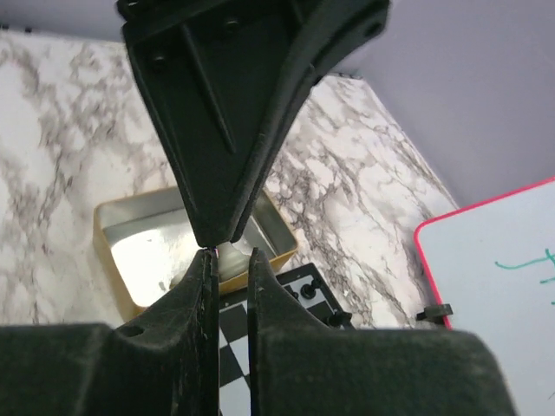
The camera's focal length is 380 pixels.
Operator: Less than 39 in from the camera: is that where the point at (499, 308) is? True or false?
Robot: True.
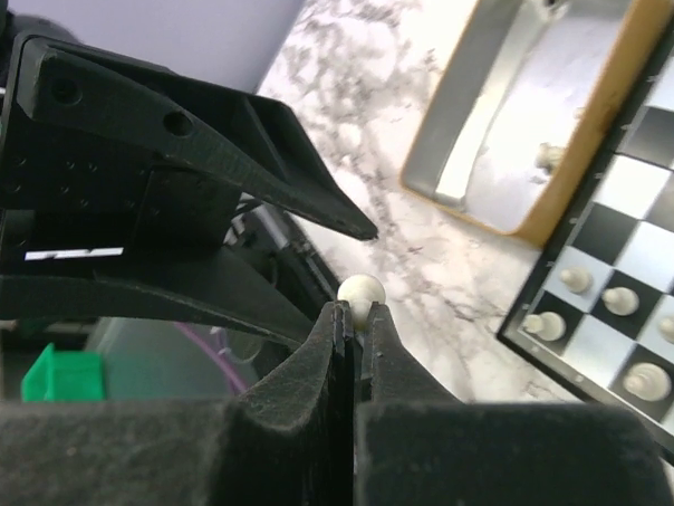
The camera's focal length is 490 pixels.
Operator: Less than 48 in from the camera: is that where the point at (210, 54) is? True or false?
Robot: True.
